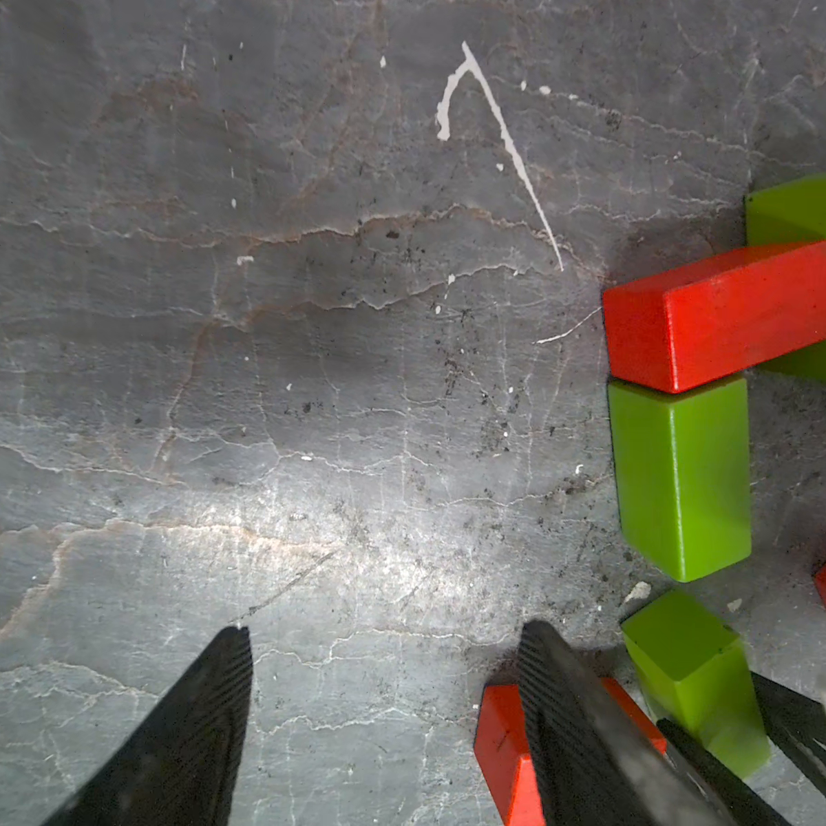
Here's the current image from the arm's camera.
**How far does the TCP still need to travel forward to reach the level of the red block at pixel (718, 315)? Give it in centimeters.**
6.8

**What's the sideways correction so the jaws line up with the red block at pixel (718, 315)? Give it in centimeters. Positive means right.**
9.8

